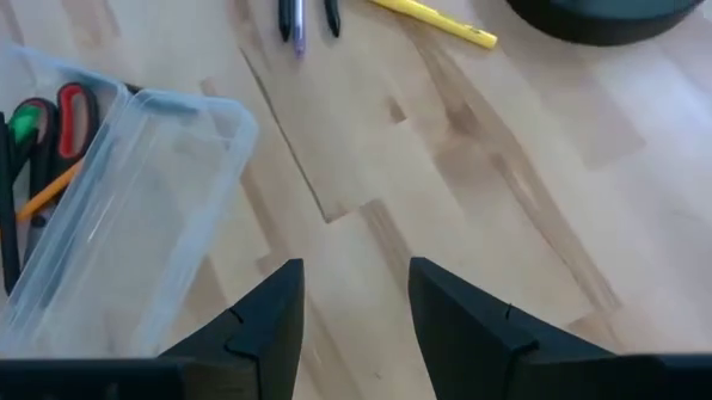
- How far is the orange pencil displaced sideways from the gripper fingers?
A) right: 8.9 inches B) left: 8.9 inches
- B) left: 8.9 inches
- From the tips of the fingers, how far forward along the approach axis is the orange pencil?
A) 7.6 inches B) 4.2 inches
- A) 7.6 inches
